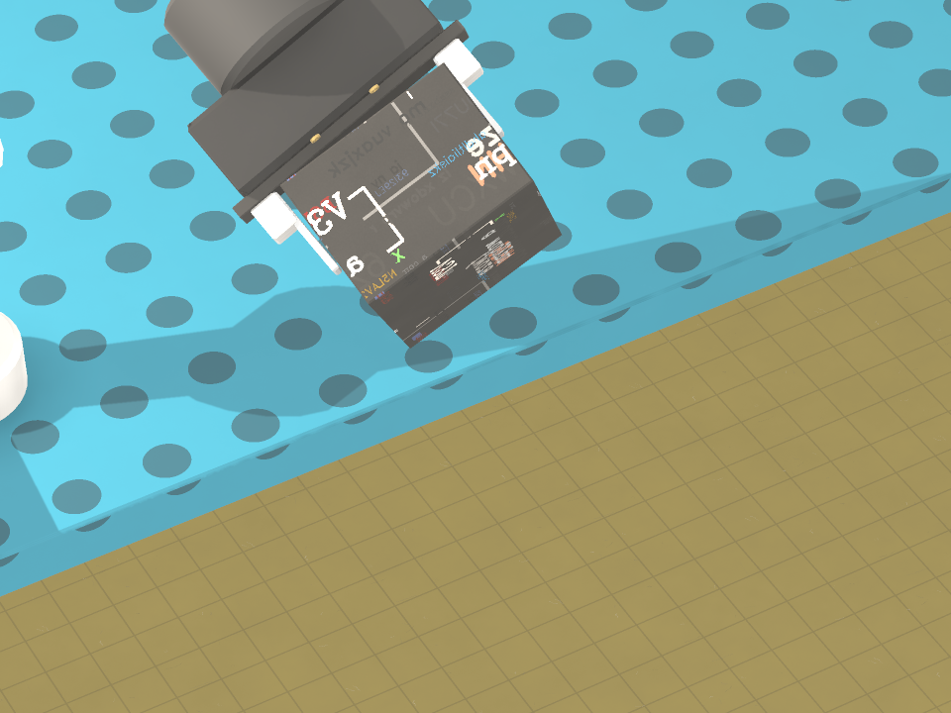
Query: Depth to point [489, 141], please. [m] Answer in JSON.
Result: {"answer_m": 1.71}
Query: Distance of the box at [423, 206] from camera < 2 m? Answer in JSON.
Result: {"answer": true}
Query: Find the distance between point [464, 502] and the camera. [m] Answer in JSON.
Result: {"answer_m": 3.19}
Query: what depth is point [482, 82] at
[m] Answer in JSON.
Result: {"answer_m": 2.37}
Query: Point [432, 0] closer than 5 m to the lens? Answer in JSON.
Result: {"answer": true}
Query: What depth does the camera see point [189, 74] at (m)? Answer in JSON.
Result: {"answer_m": 2.38}
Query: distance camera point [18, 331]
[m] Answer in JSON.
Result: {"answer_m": 2.18}
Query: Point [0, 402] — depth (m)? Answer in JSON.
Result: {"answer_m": 2.16}
